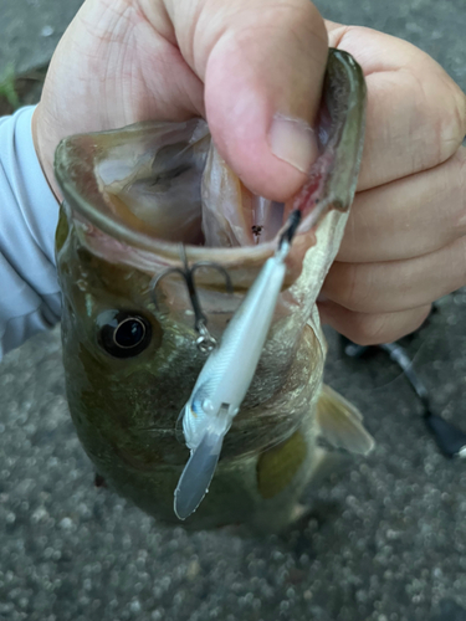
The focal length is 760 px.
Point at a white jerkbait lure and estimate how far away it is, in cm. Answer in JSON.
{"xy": [229, 378], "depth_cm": 17.7}
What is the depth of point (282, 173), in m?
0.190
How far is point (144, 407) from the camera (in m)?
0.224
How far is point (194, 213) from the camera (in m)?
0.240
